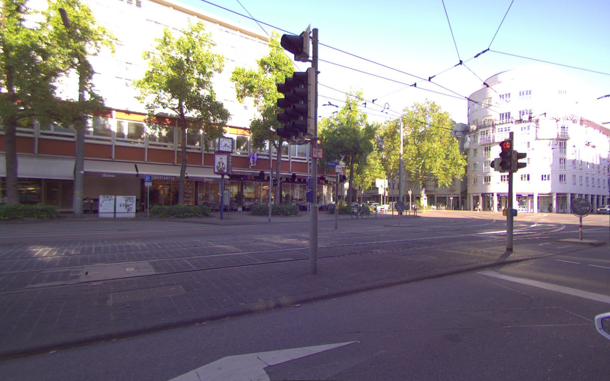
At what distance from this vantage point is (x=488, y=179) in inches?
2329

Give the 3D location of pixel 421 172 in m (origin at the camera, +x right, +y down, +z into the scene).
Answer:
(23.76, -4.16, 65.40)

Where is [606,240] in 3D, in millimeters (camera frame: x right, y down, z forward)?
(10948, 1671, 11429)

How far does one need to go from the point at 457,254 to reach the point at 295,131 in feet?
16.8

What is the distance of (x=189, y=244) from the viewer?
8.31 m

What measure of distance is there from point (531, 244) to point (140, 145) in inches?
1028

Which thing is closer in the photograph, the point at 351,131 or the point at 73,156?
the point at 73,156

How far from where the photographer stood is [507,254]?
7.74 m

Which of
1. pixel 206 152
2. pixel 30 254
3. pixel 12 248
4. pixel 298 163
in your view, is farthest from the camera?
pixel 298 163

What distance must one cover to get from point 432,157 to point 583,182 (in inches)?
1174

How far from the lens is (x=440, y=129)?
2433 inches

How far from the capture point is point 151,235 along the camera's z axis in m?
10.2

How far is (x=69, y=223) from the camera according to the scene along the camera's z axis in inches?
622

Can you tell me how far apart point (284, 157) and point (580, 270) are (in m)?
27.5

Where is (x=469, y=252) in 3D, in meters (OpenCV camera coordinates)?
(4.06, 1.44, 7.82)

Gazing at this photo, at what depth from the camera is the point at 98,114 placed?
78.2ft

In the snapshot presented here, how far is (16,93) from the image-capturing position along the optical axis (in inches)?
700

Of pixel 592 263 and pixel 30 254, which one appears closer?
pixel 30 254

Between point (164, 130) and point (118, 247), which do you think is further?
point (164, 130)

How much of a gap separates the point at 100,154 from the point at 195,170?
688cm

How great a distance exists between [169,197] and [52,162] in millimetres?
8972

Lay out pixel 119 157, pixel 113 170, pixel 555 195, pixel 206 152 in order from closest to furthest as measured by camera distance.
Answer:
pixel 113 170 < pixel 119 157 < pixel 206 152 < pixel 555 195

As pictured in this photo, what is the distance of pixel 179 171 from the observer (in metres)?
23.1
